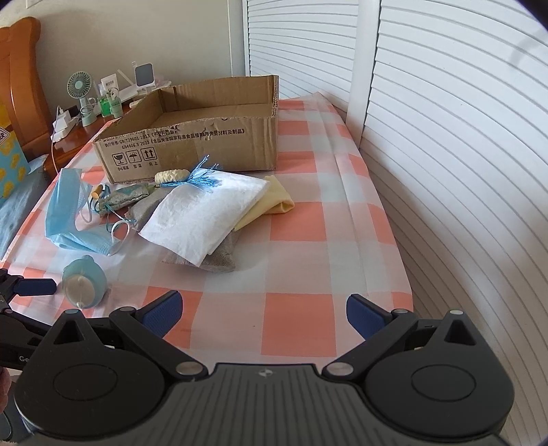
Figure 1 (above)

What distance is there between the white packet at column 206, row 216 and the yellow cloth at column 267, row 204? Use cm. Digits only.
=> 6.2
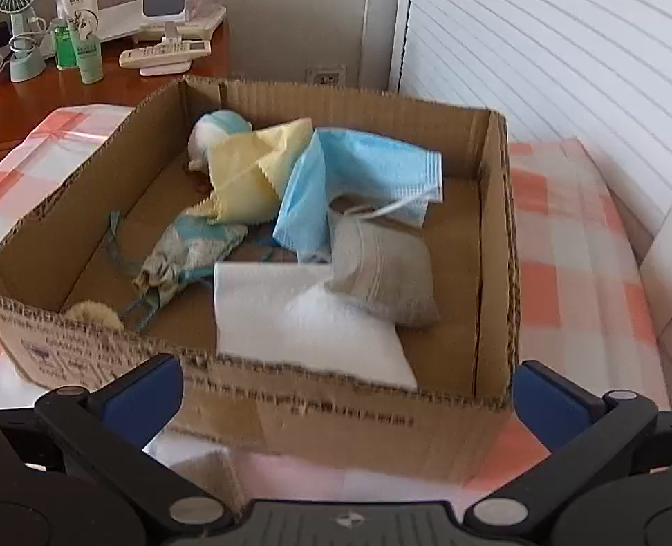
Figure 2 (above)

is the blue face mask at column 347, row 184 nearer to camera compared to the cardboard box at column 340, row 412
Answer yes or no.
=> No.
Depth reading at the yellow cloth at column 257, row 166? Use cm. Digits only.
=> 32.0
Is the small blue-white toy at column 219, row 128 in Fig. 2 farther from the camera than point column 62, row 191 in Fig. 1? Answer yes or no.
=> Yes.
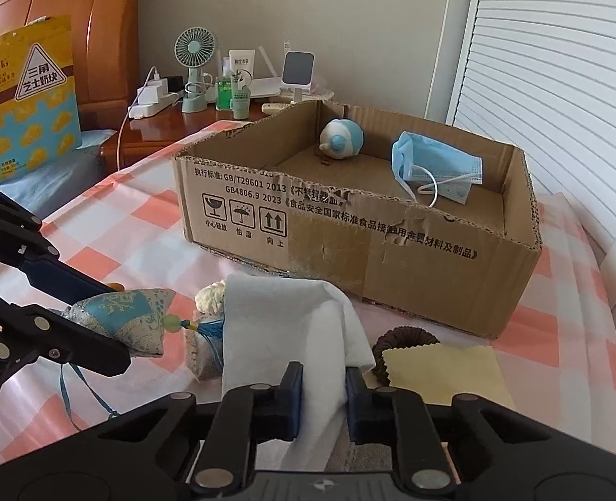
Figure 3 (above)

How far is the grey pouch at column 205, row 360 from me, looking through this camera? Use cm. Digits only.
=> 18.6
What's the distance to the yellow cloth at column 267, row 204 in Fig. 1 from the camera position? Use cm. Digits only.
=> 25.2
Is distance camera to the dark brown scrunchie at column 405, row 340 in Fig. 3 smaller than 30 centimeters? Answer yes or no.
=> Yes.
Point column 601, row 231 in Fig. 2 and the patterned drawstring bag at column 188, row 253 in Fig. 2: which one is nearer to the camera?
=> patterned drawstring bag at column 188, row 253 in Fig. 2
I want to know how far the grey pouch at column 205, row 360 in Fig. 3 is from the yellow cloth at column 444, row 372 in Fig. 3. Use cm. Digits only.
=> 12.9
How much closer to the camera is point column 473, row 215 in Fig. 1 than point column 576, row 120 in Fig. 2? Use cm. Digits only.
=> 21.6
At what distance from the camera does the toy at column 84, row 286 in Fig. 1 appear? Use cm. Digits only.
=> 17.7
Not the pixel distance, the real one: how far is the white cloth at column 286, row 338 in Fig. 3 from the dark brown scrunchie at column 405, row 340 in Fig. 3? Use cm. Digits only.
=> 7.9
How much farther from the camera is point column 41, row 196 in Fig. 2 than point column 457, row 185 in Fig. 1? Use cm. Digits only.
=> 11.4
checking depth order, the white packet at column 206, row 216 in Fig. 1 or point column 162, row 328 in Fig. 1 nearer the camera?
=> point column 162, row 328 in Fig. 1
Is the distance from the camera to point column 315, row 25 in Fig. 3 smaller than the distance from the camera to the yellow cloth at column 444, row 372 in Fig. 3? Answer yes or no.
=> No.
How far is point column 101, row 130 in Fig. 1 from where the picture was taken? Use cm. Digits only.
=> 50.2
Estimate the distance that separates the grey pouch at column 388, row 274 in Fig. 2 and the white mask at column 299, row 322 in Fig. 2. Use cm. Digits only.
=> 5.2
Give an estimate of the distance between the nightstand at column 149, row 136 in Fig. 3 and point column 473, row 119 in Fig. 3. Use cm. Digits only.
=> 74.1
